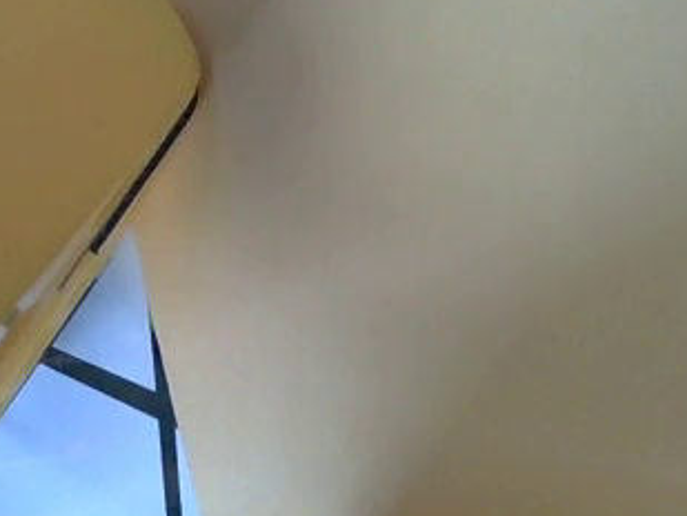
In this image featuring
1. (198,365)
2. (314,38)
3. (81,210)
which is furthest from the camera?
(198,365)

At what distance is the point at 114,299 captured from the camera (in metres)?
0.120

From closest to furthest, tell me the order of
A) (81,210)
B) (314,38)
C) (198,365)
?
(81,210) → (314,38) → (198,365)

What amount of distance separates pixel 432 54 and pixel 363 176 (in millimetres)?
13

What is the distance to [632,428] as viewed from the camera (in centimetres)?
6.8

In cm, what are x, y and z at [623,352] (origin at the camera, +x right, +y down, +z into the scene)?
(2.1, 0.7, 6.7)

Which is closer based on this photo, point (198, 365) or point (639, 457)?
point (639, 457)

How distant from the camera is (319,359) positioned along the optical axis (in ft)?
0.302

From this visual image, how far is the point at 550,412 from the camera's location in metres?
0.073

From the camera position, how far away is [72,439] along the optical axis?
0.138 meters

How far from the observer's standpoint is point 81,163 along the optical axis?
60 millimetres

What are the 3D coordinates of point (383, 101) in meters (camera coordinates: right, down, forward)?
(0.003, -0.014, 0.080)

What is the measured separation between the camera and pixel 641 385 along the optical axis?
2.63 inches

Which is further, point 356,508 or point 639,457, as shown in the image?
point 356,508

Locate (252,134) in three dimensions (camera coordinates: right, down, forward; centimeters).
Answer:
(-1.0, -1.3, 9.3)

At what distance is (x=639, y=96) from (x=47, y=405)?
0.362 feet

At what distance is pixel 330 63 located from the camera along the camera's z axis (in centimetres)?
8.4

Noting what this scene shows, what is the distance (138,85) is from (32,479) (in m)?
0.106

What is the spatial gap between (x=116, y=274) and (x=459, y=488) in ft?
0.194

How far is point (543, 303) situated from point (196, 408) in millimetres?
54

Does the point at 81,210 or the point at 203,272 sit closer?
the point at 81,210

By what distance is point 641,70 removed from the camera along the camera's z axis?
2.49 inches
